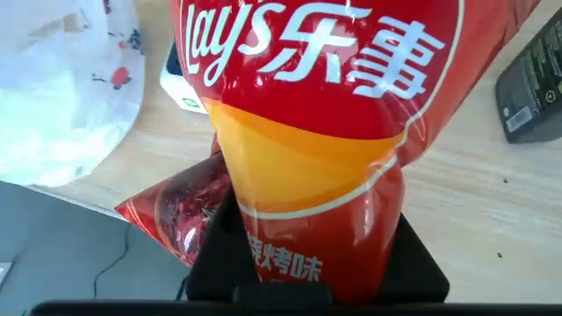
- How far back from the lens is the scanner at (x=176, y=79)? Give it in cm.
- The scanner at (x=176, y=79) sits about 27.2 cm away.
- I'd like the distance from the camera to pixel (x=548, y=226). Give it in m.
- I'd estimate 0.237 m.
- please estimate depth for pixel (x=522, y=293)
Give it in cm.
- It's about 23.0 cm away.
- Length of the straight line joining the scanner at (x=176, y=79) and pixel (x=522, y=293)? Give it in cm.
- roughly 35.1 cm
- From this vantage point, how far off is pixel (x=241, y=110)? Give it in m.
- Pixel (x=241, y=110) sits about 0.063 m away.
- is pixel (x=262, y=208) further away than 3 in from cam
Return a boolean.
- False
